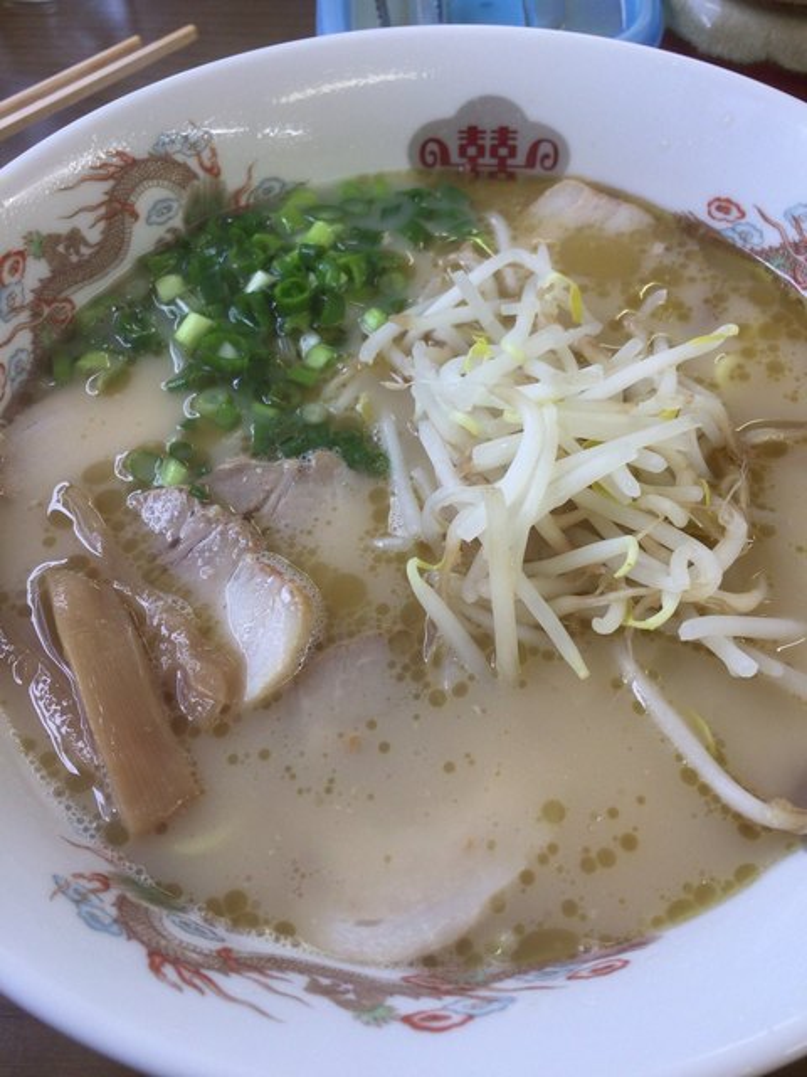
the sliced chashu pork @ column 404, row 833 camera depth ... 13 inches
